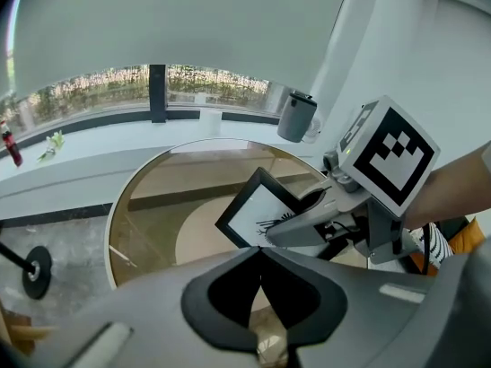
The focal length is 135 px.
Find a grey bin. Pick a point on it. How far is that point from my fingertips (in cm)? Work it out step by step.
Where the fingertips would meet: pixel (270, 243), depth ≈ 11.0 cm
Grey bin: pixel (296, 115), depth ≈ 75.0 cm
Forward = object depth - fingertip depth = 75.0 - 11.0 = 64.0 cm
Right of the fingertips ≈ 20.4 cm
Down from the fingertips ≈ -45.1 cm
Total distance = sqrt(forward^2 + right^2 + down^2) = sqrt(64.0^2 + 20.4^2 + (-45.1)^2) = 80.9 cm
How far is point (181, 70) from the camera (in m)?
0.571
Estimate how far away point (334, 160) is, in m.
0.137
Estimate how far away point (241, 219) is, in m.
0.175
